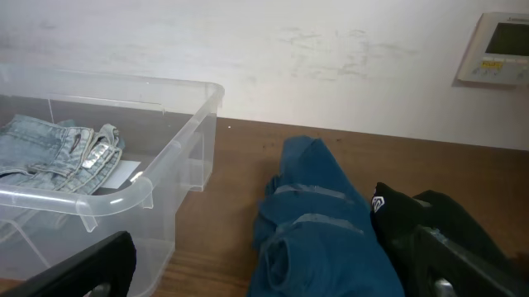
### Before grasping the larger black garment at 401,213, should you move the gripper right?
Yes.

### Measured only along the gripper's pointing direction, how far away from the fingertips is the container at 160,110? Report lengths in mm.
336 millimeters.

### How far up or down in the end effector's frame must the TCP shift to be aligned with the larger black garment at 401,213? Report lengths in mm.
Down by 122 millimeters.

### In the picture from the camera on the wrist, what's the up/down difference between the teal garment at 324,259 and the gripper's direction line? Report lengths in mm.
Down by 88 millimeters.

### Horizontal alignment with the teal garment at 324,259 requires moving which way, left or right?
Right.

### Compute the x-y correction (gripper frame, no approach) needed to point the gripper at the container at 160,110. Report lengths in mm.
Left by 163 millimeters; down by 52 millimeters.

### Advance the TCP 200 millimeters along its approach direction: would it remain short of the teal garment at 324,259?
No.

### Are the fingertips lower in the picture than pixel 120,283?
No.

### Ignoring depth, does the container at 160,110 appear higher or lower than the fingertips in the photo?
Higher.

